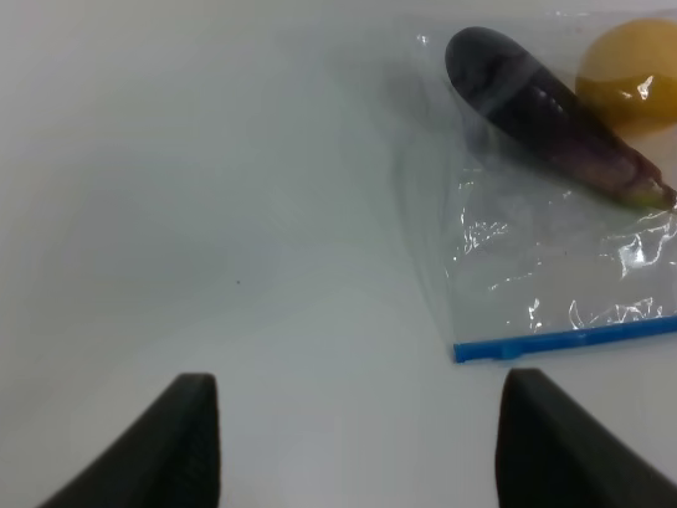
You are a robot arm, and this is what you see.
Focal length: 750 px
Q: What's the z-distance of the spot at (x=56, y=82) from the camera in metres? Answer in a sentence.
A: It's 0.418 metres away.
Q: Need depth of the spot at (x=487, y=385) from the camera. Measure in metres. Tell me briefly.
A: Roughly 0.335 metres from the viewpoint.
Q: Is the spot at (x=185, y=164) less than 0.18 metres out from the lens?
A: nope
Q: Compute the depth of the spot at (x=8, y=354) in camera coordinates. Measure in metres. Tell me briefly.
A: Approximately 0.331 metres.
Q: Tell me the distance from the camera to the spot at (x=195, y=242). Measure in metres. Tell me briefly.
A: 0.366 metres or so.
